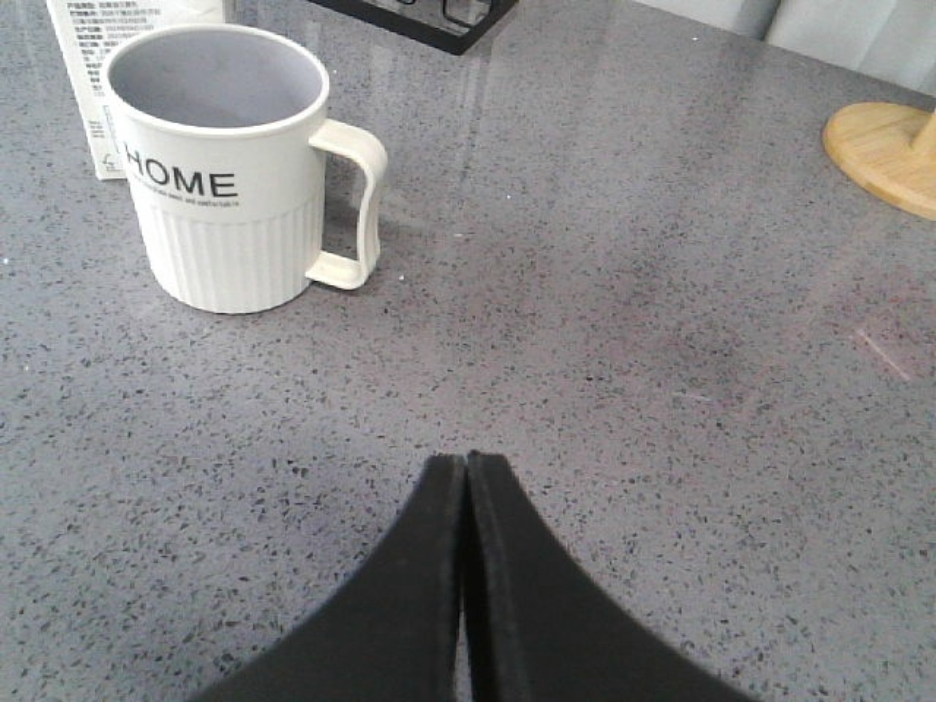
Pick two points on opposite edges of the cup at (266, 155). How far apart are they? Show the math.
Actual span ~ 9.3 cm
Endpoints: (130, 187), (367, 133)
Span in pixels = sqrt((367 - 130)**2 + (187 - 133)**2) = 243 px
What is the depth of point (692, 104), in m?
0.511
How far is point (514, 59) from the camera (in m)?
0.516
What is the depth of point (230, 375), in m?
0.296
